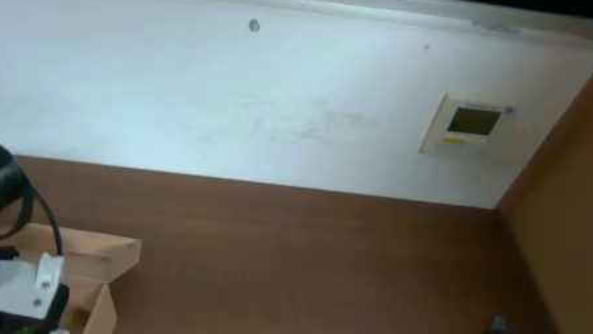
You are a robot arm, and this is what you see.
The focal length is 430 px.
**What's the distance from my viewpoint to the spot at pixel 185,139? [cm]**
around 82.5 centimetres

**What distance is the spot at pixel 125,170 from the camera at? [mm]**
around 860 millimetres

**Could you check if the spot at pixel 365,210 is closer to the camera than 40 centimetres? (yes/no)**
no

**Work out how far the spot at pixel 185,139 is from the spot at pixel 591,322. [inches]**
around 29.8 inches

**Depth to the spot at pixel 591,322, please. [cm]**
around 69.2 centimetres

